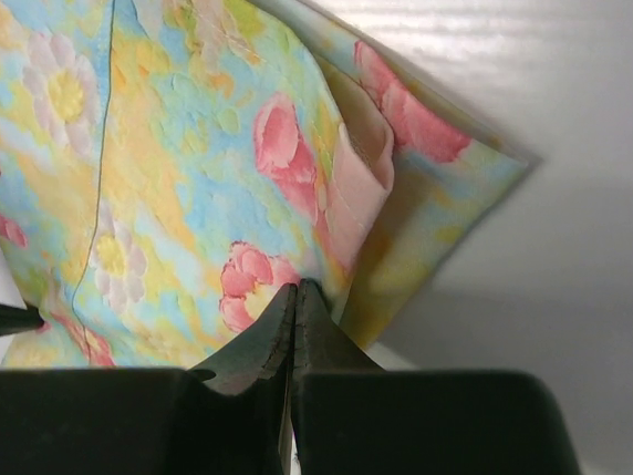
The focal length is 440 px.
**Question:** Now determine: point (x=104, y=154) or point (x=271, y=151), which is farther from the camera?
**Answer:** Point (x=104, y=154)

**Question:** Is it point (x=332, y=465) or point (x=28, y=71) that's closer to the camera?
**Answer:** Point (x=332, y=465)

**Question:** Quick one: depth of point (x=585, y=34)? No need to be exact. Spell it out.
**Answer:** Nine centimetres

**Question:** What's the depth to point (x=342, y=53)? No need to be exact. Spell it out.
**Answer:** Twelve centimetres

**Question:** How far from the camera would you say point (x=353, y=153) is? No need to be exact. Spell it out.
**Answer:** Twelve centimetres

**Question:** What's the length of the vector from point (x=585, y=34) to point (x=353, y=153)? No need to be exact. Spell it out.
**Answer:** Six centimetres

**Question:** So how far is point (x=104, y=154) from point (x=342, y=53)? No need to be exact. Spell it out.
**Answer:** Fourteen centimetres

